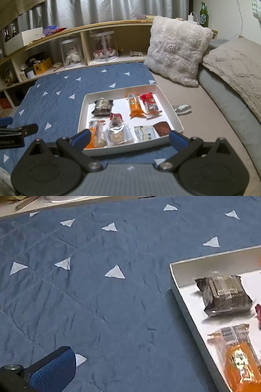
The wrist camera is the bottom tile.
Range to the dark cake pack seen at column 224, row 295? Maybe 426 mm.
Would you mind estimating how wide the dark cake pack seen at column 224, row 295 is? Roughly 68 mm.
